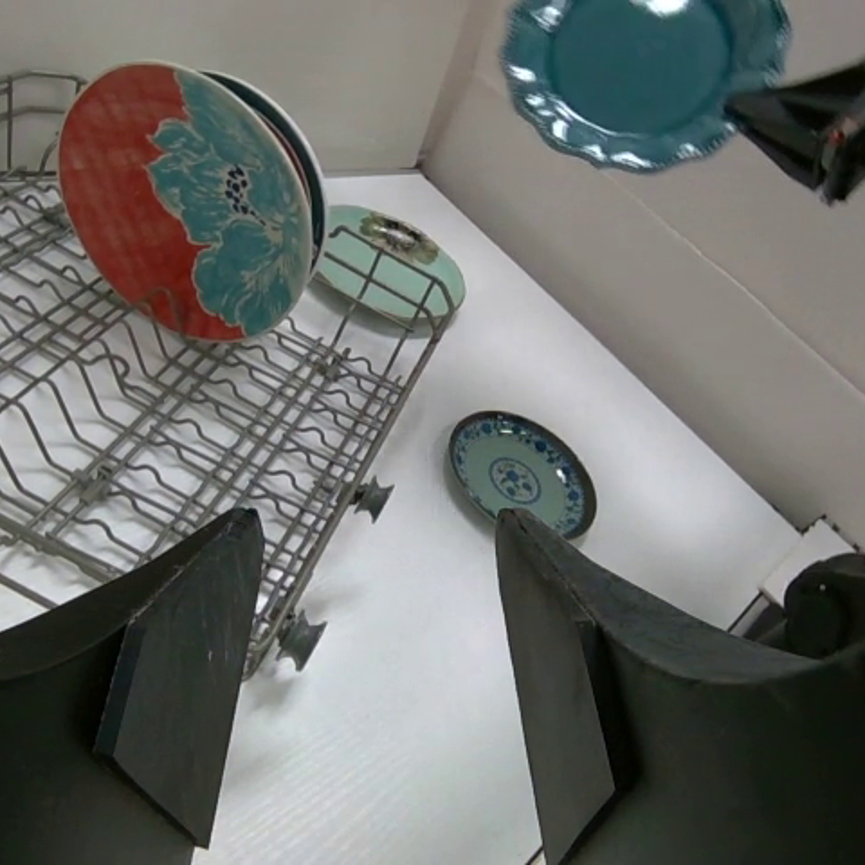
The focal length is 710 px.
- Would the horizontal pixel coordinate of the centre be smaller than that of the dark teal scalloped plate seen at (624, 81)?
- Yes
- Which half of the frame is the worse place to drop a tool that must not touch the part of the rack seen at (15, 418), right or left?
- Left
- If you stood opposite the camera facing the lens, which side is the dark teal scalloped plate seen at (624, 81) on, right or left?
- Left
